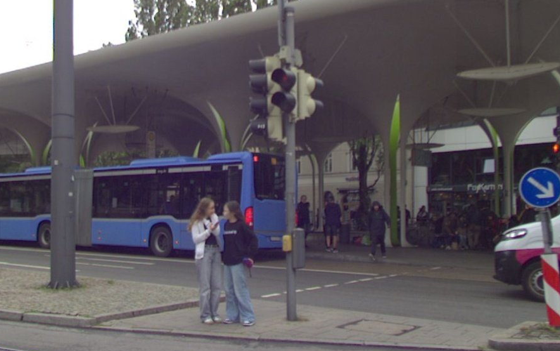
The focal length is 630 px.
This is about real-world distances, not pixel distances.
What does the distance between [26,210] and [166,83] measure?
8776 millimetres

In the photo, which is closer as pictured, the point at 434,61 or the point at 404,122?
the point at 434,61

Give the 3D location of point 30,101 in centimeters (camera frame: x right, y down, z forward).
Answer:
(-1093, -314, 2659)

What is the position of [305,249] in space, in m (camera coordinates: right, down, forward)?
(0.30, 0.90, 8.01)

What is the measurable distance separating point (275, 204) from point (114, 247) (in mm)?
5809

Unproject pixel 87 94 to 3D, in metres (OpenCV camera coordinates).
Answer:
(-8.30, -3.39, 26.57)

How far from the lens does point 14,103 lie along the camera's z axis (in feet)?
86.8

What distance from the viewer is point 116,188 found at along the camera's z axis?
70.6 ft

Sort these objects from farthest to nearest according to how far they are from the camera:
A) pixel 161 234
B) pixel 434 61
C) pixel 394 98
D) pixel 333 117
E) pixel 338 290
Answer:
pixel 333 117
pixel 394 98
pixel 434 61
pixel 161 234
pixel 338 290

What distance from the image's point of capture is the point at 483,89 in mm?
28491

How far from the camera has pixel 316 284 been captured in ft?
42.2

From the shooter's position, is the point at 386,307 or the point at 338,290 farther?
the point at 338,290

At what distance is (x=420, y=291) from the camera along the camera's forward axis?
1217 cm

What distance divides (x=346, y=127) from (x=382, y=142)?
54.6 feet

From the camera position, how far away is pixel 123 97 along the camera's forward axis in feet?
90.1

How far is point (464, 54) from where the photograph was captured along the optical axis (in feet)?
75.1

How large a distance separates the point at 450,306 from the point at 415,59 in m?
14.7

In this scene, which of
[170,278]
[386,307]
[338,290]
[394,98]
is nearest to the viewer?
[386,307]

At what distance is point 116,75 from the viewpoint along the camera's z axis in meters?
21.8

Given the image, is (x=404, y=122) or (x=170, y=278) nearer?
(x=170, y=278)

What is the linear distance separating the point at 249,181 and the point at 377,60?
28.6 feet

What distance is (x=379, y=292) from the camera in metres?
11.8

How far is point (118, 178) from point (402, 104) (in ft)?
38.5
